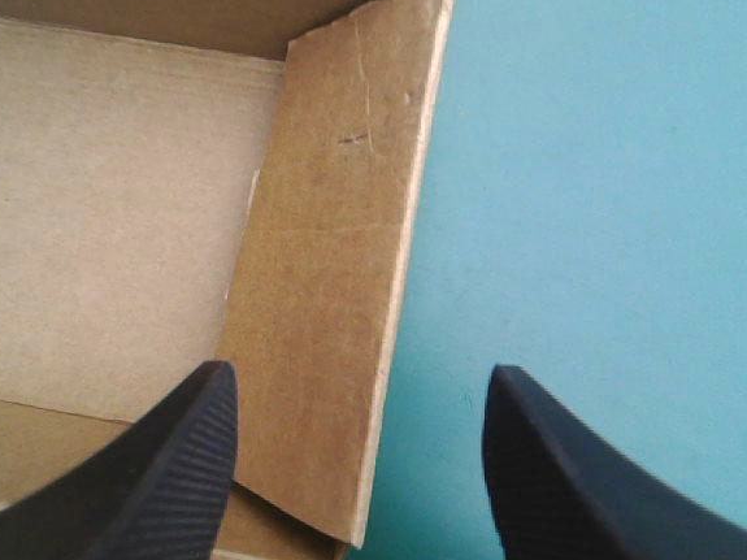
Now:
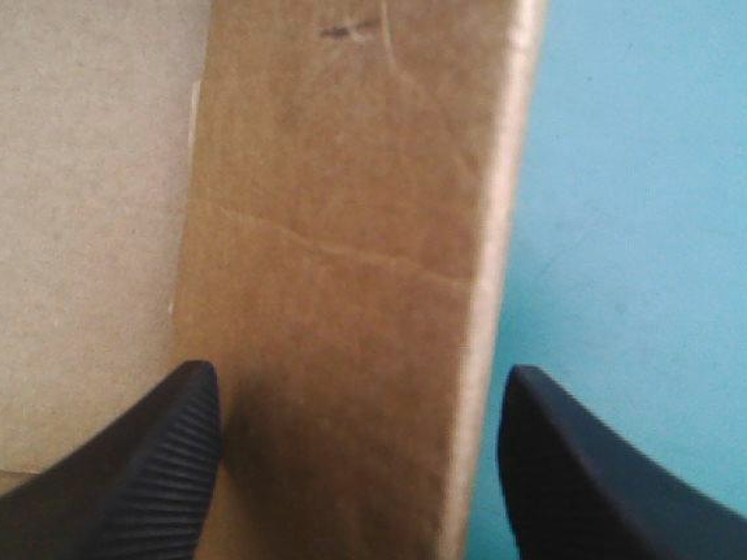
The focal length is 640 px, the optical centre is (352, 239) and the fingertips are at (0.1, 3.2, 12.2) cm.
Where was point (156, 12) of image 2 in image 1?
[240, 139]
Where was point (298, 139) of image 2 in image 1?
[323, 188]
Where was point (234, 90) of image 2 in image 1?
[284, 171]
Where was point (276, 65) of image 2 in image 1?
[311, 157]
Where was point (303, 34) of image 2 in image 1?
[328, 142]
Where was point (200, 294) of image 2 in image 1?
[252, 280]
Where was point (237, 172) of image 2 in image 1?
[283, 210]
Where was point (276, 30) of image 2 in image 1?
[312, 141]
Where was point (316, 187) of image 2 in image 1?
[332, 207]
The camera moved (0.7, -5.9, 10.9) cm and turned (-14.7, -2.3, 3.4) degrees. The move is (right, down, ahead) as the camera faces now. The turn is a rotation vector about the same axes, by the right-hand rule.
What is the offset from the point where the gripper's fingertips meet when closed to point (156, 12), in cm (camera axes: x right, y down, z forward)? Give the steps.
In image 1: (240, 139)
Lens distortion: small
Without the rotation = (240, 139) rotated by (14.7, 2.3, -3.4) degrees = (248, -32)
Shift in x = 248 - 156 = 92 px
Pixels from centre = 248 - 352 = -104 px
Depth = (focal length * move right - pixels from centre * move ahead) / shift = (640 * 0.7 - (-104) * 10.9) / 92 = (448 - (-1133.6)) / 92 = 1581.6 / 92 = 17.2 cm
Right of the camera = (x - centre x) * depth / focal length = (156 - 352) * 17.2 / 640 = -5.3 cm
Down from the camera = (y - centre y) * depth / focal length = (12 - 239) * 17.2 / 640 = -6.1 cm
Offset = (right, down, depth) - fingertips = (-5.3, -6.1, 17.2) - (0.1, 3.2, 12.2) = (-5.4, -9.3, 5.0) cm
Would closing now pinch that exact spot? no
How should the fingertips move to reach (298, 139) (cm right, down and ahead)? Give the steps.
In image 1: (323, 188)
Lens distortion: small
Without the rotation = (323, 188) rotated by (14.7, 2.3, -3.4) degrees = (340, 17)
Shift in y = 17 - 139 = -122 px
Pixels from centre = 17 - 239 = -222 px
Depth = (focal length * move down - pixels from centre * move ahead) / shift = (640 * (-5.9) - (-222) * 10.9) / (-122) = (-3776 - (-2419.8)) / (-122) = -1356.2 / (-122) = 11.1 cm
Right of the camera = (x - centre x) * depth / focal length = (298 - 352) * 11.1 / 640 = -0.9 cm
Down from the camera = (y - centre y) * depth / focal length = (139 - 239) * 11.1 / 640 = -1.7 cm
Offset = (right, down, depth) - fingertips = (-0.9, -1.7, 11.1) - (0.1, 3.2, 12.2) = (-1.0, -4.9, -1.1) cm
Would closing now pinch that exact spot? no
